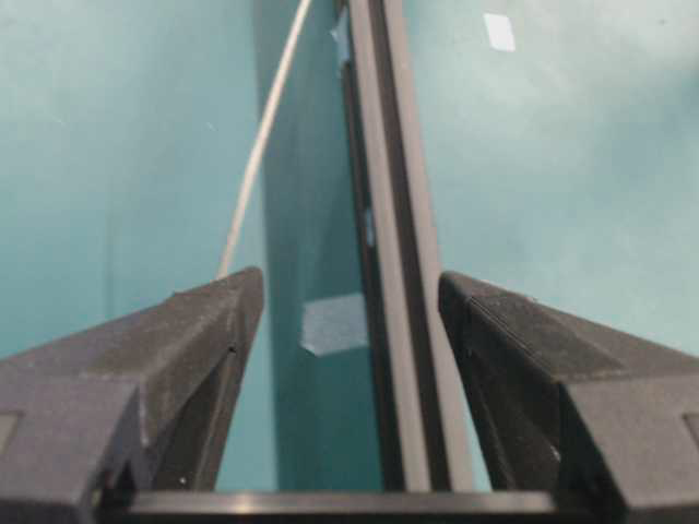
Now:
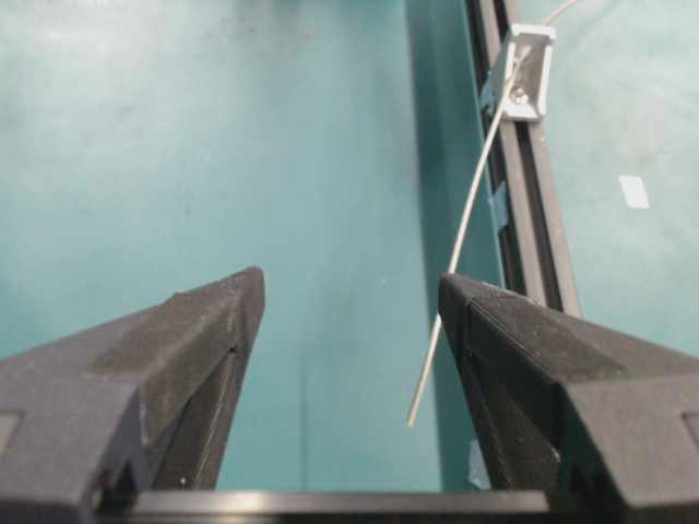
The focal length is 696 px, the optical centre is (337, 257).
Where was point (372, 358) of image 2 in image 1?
[188, 216]
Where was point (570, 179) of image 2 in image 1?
[430, 16]
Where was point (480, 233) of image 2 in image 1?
[323, 73]
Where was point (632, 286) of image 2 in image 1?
[491, 137]
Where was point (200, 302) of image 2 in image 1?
on the gripper
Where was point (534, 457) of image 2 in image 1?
on the gripper
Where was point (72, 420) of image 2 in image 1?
on the gripper
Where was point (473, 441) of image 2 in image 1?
[302, 307]
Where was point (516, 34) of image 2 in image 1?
out of view
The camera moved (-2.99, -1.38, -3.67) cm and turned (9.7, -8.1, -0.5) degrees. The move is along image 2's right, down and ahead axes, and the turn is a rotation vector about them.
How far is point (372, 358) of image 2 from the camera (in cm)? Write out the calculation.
In image 1: (188, 216)
Lens distortion: small
Corrected for the turn = (188, 216) rotated by (-9.7, 8.1, 0.5) degrees = (288, 333)
Disparity in x = 288 - 372 = -84 px
Pixels from centre = 288 - 337 = -49 px
Depth = (focal length * move right - pixels from centre * move ahead) / disparity = (696 * (-2.99) - (-49) * (-3.67)) / (-84) = (-2081.04 - 179.83) / (-84) = -2260.87 / (-84) = 26.9 cm
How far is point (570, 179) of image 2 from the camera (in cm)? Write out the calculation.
In image 1: (430, 16)
Lens distortion: small
Corrected for the turn = (430, 16) rotated by (-9.7, 8.1, 0.5) degrees = (528, 138)
Disparity in x = 528 - 570 = -42 px
Pixels from centre = 528 - 337 = 191 px
Depth = (focal length * move right - pixels from centre * move ahead) / disparity = (696 * (-2.99) - 191 * (-3.67)) / (-42) = (-2081.04 - (-700.97)) / (-42) = -1380.07 / (-42) = 32.9 cm
